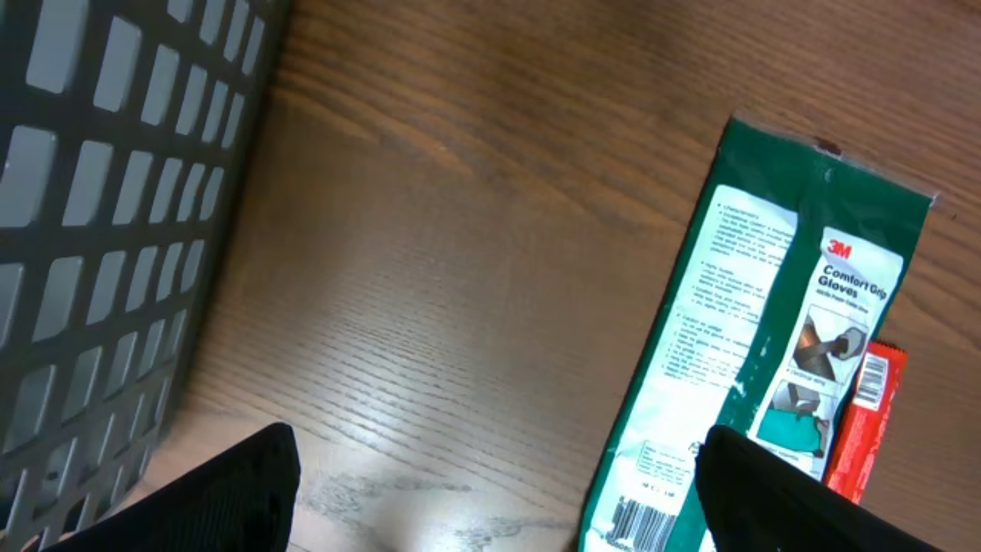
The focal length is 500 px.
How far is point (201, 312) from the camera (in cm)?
29.3
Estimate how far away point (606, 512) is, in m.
0.302
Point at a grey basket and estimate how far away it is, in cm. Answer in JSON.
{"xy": [134, 75], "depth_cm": 15.2}
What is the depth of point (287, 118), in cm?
28.4
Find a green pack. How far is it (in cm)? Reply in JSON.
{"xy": [802, 236], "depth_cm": 29.0}
